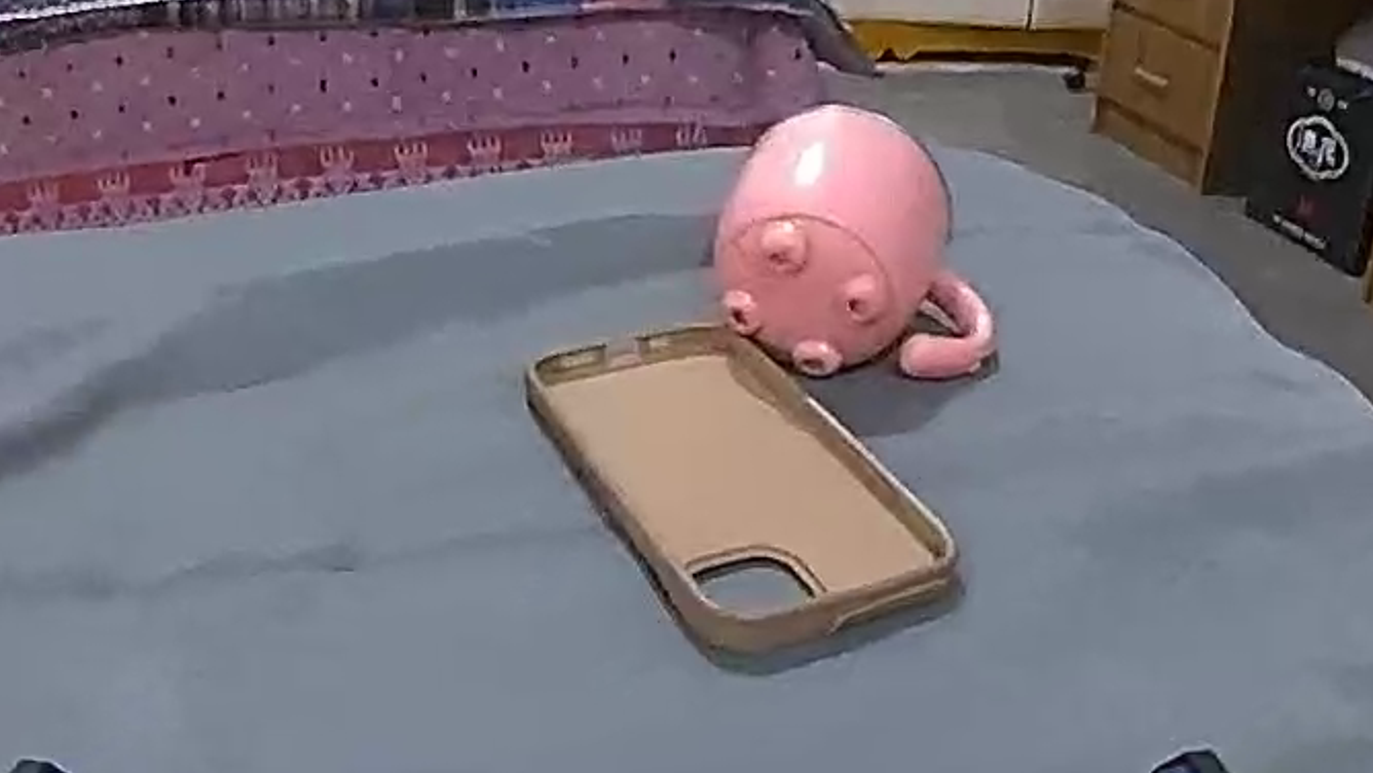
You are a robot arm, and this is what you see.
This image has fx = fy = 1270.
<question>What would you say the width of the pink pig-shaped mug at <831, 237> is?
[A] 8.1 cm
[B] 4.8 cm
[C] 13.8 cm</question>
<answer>A</answer>
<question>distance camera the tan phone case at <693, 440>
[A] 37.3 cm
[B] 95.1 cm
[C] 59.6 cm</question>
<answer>A</answer>
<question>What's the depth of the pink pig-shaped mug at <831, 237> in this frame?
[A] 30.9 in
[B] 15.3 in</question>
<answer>B</answer>
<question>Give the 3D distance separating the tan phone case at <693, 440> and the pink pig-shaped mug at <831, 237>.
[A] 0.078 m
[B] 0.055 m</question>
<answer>A</answer>
